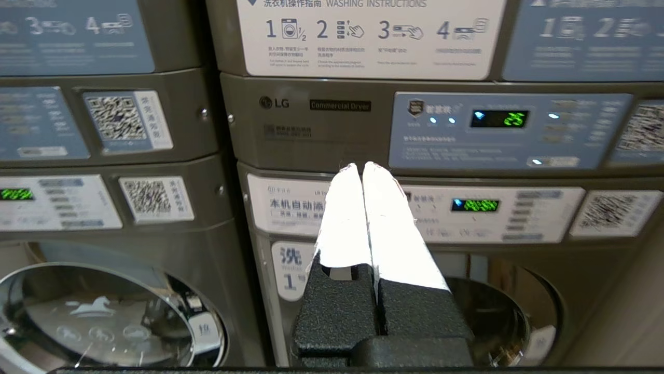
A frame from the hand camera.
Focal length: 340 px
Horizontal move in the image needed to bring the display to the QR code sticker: left.
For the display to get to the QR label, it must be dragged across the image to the left.
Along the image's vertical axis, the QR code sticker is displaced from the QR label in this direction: up.
